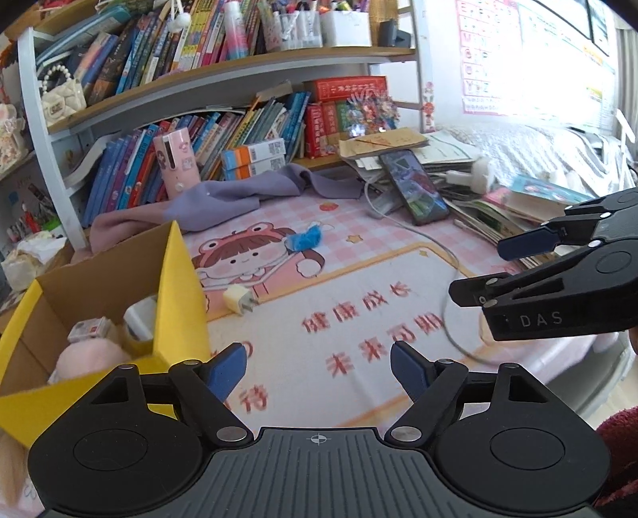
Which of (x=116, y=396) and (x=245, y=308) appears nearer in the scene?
(x=116, y=396)

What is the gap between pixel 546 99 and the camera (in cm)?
114.3

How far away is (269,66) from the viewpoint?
0.578 metres

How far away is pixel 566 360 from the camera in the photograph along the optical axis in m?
0.236

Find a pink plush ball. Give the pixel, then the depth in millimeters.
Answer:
(85, 359), 218 millimeters

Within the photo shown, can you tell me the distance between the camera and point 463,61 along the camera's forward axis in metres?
0.911

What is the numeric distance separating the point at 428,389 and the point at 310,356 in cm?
22.5

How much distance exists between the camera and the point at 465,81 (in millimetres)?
968

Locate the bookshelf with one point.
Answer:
[247,64]

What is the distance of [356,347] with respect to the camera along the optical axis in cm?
29.7

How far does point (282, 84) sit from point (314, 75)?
135 mm

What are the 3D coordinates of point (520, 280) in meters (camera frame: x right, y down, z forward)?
(0.096, 0.003, 0.120)

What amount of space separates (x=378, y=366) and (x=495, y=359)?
12.3 centimetres

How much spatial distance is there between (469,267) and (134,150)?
73.8 centimetres

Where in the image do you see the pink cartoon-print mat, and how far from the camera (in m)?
[359, 279], 0.385 m

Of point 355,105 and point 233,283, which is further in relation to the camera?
point 355,105

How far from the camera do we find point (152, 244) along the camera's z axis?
0.321 m

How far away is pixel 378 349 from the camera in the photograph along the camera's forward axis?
290mm

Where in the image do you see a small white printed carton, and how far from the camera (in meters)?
[88, 330], 0.264 meters

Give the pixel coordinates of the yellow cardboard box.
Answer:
(181, 295)

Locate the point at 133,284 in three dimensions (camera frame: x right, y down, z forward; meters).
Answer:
(-0.244, 0.013, 0.332)

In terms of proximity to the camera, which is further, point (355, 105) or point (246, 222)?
point (355, 105)
